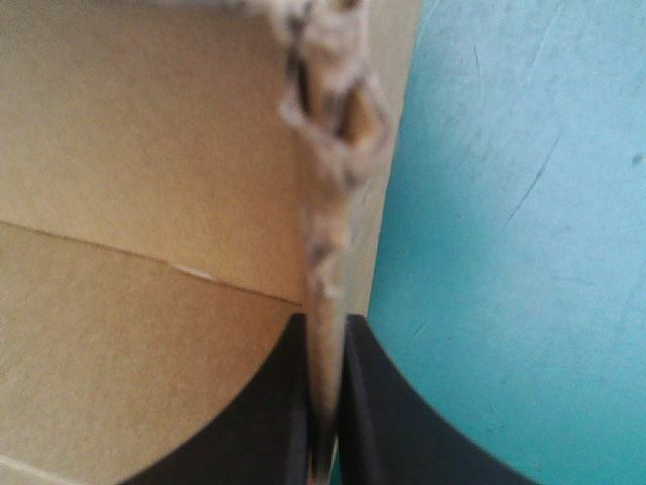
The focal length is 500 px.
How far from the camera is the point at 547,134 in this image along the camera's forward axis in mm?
210

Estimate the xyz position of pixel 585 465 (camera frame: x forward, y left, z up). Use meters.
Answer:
(0.226, -0.119, -0.111)

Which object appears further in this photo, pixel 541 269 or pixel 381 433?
pixel 541 269

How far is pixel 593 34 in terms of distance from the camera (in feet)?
0.66

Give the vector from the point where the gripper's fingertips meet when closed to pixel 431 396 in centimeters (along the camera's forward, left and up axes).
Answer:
(11.3, -5.0, -5.1)

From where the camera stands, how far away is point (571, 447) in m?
0.23

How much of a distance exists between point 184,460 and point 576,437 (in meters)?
0.22

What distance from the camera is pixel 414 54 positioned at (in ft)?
0.71

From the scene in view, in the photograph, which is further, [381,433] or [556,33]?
[556,33]

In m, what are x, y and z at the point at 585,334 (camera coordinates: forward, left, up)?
(0.218, -0.115, -0.050)

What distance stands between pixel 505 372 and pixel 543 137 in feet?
0.34

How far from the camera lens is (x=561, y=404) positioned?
0.736 feet

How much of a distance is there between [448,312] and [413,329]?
0.060ft

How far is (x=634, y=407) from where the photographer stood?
0.22 metres

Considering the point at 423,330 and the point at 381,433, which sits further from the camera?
the point at 423,330

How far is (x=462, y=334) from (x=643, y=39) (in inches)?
5.59

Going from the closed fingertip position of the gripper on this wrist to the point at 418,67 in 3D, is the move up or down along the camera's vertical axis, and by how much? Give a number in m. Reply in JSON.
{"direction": "up", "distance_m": 0.098}

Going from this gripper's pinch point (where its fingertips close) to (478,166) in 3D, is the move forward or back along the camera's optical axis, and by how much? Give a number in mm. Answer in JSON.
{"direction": "forward", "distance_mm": 95}

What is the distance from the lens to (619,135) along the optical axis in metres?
0.20

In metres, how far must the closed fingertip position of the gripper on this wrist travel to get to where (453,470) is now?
0.06

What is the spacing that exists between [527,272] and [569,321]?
2.8 cm

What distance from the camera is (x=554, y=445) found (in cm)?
22.8

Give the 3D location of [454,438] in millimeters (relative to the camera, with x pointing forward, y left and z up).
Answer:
(72, -19, -31)

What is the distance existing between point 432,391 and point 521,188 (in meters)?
0.10

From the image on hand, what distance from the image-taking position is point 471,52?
0.21 metres
